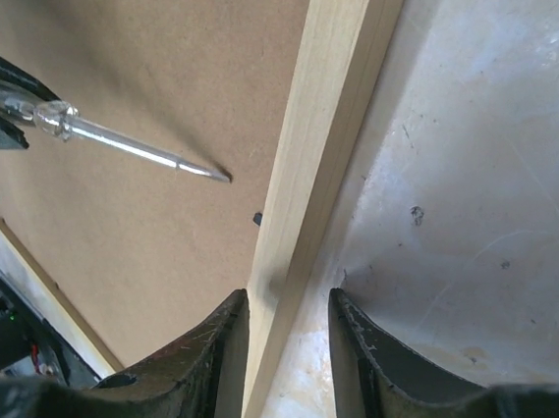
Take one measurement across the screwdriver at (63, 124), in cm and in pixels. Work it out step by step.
Actual size ≈ 1.3 cm
Opposite edges: (58, 138), (71, 105)
Apparent size = √((71 - 58)² + (138 - 105)²) = 35 px
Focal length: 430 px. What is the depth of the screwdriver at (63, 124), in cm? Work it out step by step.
Depth = focal length × actual size / apparent size = 430 × 1.3 / 35 = 16.0 cm
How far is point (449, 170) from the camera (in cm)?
10.7
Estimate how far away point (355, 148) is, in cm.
12.4
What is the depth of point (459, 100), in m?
0.099
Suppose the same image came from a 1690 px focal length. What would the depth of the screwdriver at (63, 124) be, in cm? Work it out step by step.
Depth = focal length × actual size / apparent size = 1690 × 1.3 / 35 = 62.8 cm
